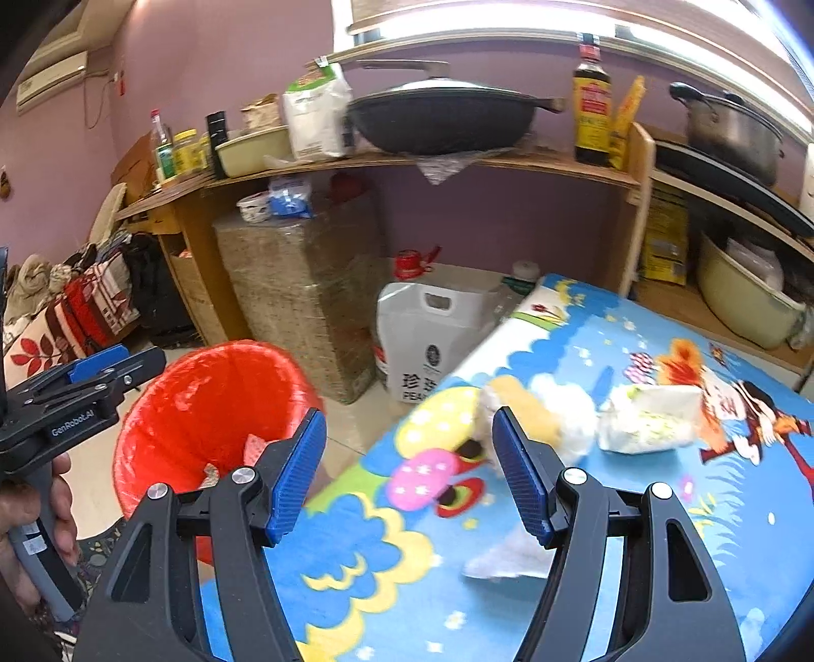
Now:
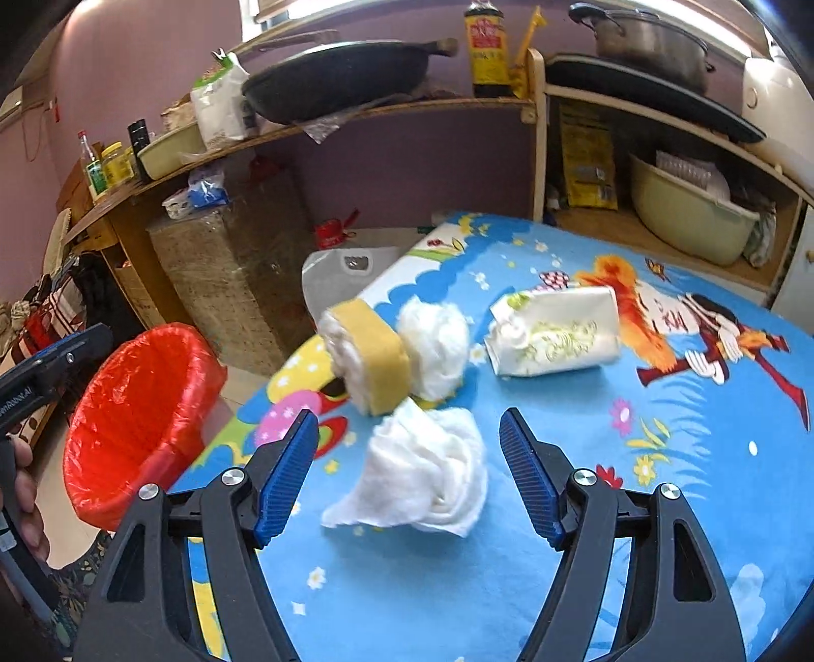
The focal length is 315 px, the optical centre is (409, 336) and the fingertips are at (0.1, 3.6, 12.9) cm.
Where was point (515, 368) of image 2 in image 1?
[621, 447]
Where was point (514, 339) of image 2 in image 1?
[627, 425]
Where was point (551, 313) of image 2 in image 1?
[655, 405]
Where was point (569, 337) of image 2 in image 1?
[663, 425]
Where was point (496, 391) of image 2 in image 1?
[601, 462]
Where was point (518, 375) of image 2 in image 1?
[621, 452]
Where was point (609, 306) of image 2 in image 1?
[694, 403]
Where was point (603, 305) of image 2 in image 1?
[690, 401]
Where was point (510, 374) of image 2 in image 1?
[615, 451]
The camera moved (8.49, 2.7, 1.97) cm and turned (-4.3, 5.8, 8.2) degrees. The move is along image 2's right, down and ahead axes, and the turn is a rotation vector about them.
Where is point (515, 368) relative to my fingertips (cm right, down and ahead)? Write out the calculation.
In image 1: (621, 447)
Lens distortion: too large to triangulate
Depth by eye: about 19.0 cm
Right of the camera: about 6.7 cm
Down from the camera: about 2.0 cm
From the fingertips = (right, down, depth) - fingertips = (6.7, 2.0, 19.0) - (0.1, 3.6, 12.9) = (6.6, -1.6, 6.1) cm
Between the fingers? no
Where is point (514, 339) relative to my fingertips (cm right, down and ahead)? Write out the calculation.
In image 1: (627, 425)
Lens distortion: too large to triangulate
Depth by eye: about 18.7 cm
Right of the camera: about 6.5 cm
Down from the camera: about 0.2 cm
From the fingertips = (right, down, depth) - fingertips = (6.5, 0.2, 18.7) - (0.1, 3.6, 12.9) = (6.4, -3.4, 5.8) cm
Between the fingers? no
